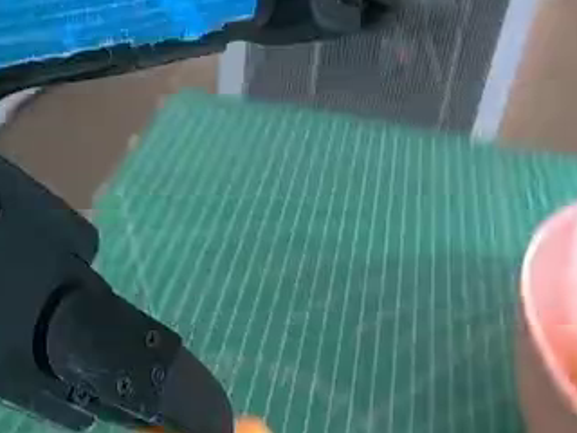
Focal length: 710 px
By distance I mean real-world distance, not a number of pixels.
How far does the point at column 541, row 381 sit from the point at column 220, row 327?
Somewhere around 6.9 in.
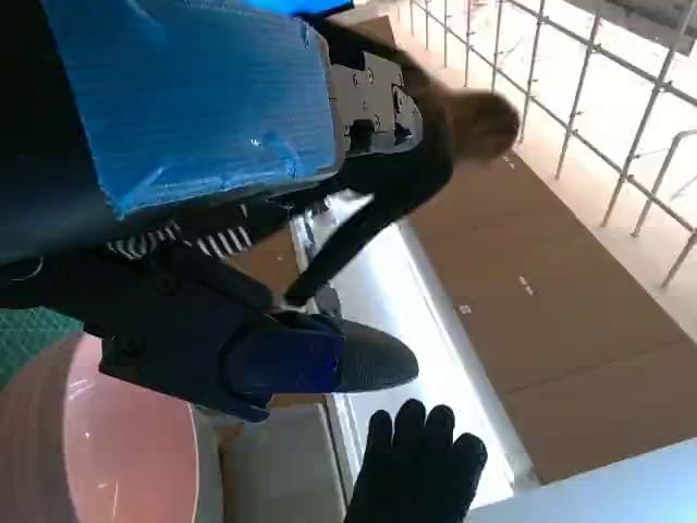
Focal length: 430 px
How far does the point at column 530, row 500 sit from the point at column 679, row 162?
Somewhere around 102.5 in.
